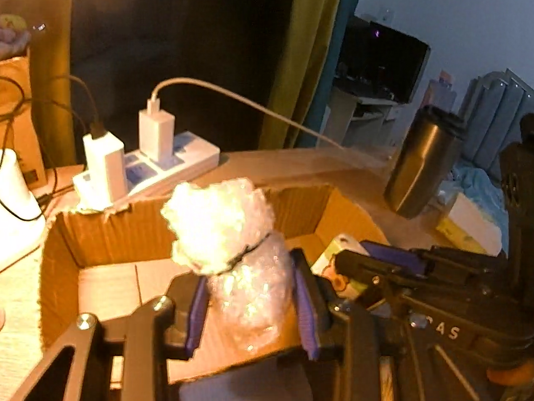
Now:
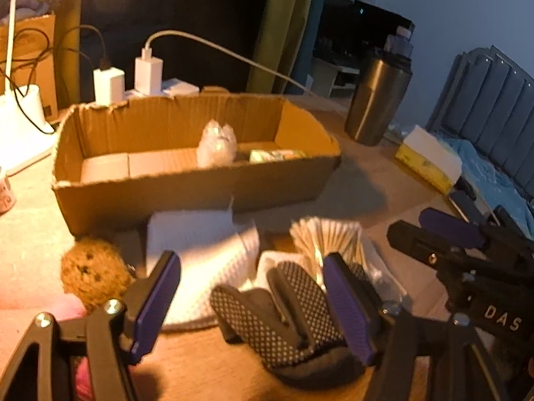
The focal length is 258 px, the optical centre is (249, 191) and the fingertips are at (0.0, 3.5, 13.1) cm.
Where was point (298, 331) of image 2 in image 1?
out of view
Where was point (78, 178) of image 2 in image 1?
[76, 304]
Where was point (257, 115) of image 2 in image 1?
[300, 208]
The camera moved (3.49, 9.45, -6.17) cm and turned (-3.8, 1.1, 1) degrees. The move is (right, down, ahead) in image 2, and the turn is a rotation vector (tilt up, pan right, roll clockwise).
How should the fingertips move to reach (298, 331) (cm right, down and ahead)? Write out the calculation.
In image 1: out of view, so can't triangulate
Depth by eye ≈ 14.0 cm
Right of the camera ≈ 3.0 cm
Down from the camera ≈ 8.6 cm
Offset = (right, down, depth) - fingertips = (3.0, 8.6, 14.0) - (0.0, 3.5, 13.1) = (3.0, 5.1, 0.9) cm
Is that point where the fingertips would close? no
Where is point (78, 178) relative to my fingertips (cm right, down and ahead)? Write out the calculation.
In image 1: (76, 304)
Lens distortion: too large to triangulate
Depth by eye ≈ 22.0 cm
Right of the camera ≈ -17.3 cm
Down from the camera ≈ -1.3 cm
Offset = (right, down, depth) - fingertips = (-17.3, -1.3, 22.0) - (0.0, 3.5, 13.1) = (-17.3, -4.8, 8.9) cm
Is that point where the fingertips would close? no
